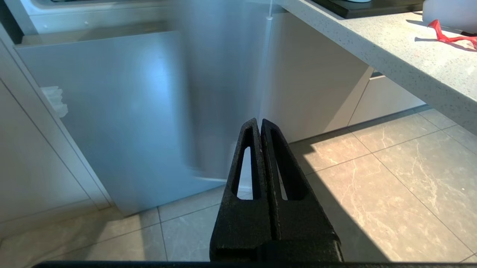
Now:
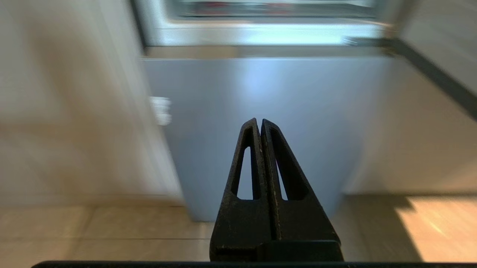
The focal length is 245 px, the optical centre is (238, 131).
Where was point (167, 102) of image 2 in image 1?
[58, 91]
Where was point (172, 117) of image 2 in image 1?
[68, 107]
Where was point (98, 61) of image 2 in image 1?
out of view
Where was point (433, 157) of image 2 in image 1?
[313, 103]
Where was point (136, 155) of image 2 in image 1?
[41, 162]
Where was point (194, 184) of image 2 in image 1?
[115, 174]
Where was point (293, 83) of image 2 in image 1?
[179, 54]
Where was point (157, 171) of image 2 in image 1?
[72, 175]
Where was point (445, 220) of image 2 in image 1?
[336, 152]
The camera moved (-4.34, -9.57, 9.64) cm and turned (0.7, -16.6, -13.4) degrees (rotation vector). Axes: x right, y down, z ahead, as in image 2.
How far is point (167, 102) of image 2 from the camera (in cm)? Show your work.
In image 1: (58, 91)
Lens distortion: small
Corrected for the turn = (58, 91) rotated by (-0.7, 16.6, 13.4) degrees = (161, 72)
Disparity in y = 72 - 102 = -30 px
Pixels from centre = 72 - 131 = -59 px
Depth = (focal length * move down - pixels from centre * move ahead) / disparity = (245 * (-9.57) - (-59) * 9.64) / (-30) = (-2344.65 - (-568.76)) / (-30) = -1775.89 / (-30) = 59.2 cm
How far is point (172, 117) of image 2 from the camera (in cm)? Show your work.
In image 1: (68, 107)
Lens distortion: small
Corrected for the turn = (68, 107) rotated by (-0.7, 16.6, 13.4) degrees = (165, 87)
Disparity in y = 87 - 117 = -30 px
Pixels from centre = 87 - 131 = -44 px
Depth = (focal length * move down - pixels from centre * move ahead) / disparity = (245 * (-9.57) - (-44) * 9.64) / (-30) = (-2344.65 - (-424.16)) / (-30) = -1920.49 / (-30) = 64.0 cm
